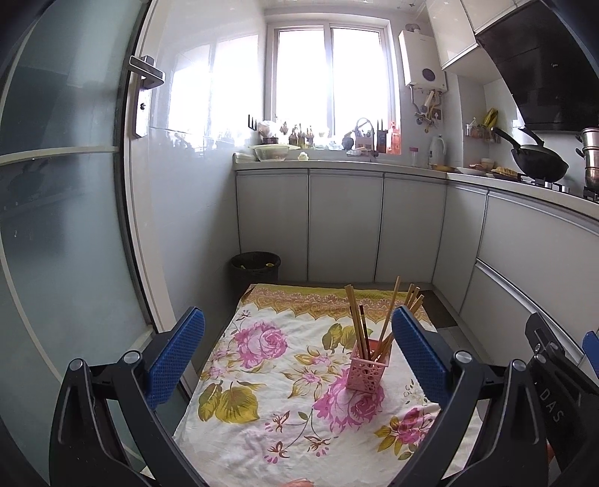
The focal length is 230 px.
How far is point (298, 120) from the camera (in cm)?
168.6
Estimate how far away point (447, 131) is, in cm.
138.0
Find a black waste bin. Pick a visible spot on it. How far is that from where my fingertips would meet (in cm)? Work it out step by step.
Where the fingertips would meet: pixel (299, 305), depth ≈ 13.1 cm
Black waste bin: pixel (244, 272), depth ≈ 103.5 cm
Forward = object depth - fingertip depth = 103.5 - 13.1 = 90.4 cm
Right of the fingertips ≈ -25.3 cm
Down from the fingertips ≈ 9.1 cm
Straight-line distance = √(forward² + right² + down²) = √(90.4² + (-25.3)² + 9.1²) = 94.3 cm
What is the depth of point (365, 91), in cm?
154.6
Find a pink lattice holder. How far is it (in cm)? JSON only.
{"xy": [365, 374], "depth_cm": 39.8}
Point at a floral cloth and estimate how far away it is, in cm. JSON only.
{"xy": [273, 415], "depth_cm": 35.8}
